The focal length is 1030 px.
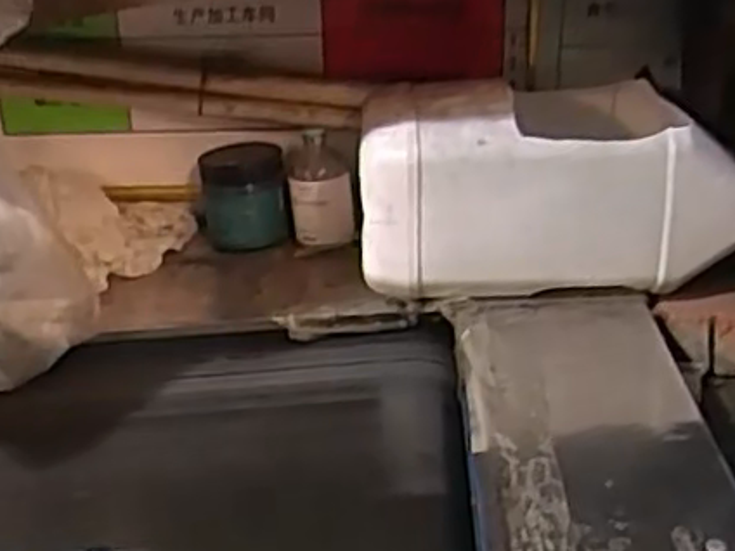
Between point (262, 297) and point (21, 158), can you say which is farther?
point (21, 158)

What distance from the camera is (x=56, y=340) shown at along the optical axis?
650 millimetres

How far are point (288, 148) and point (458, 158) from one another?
26.1 centimetres

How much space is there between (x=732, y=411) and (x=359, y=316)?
26.3 centimetres

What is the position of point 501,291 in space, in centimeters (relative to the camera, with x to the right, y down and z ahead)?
(9.5, 1.2, 73.5)

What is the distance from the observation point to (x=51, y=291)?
2.127 ft

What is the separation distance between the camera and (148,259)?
34.11 inches

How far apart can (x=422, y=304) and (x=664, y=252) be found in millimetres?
171

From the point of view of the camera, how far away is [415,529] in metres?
0.530

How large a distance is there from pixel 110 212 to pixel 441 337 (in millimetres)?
350

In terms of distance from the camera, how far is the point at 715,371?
0.728 meters

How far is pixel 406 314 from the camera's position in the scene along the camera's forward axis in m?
0.742

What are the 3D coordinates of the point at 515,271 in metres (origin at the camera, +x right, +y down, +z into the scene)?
(0.104, -0.003, 0.729)

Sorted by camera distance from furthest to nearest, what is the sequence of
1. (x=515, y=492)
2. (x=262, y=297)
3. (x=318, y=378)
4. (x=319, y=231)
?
(x=319, y=231), (x=262, y=297), (x=318, y=378), (x=515, y=492)

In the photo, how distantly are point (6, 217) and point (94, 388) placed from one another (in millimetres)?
144

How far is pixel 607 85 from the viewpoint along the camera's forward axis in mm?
868

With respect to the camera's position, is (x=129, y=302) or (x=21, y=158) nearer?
(x=129, y=302)

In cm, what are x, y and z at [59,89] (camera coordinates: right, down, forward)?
(-26.2, -15.9, 87.3)

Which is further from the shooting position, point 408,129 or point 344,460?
point 408,129

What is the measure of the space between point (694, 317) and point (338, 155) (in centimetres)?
33.2

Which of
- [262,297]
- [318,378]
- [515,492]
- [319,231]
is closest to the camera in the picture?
[515,492]

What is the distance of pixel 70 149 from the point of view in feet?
3.070

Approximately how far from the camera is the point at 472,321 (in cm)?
72.8
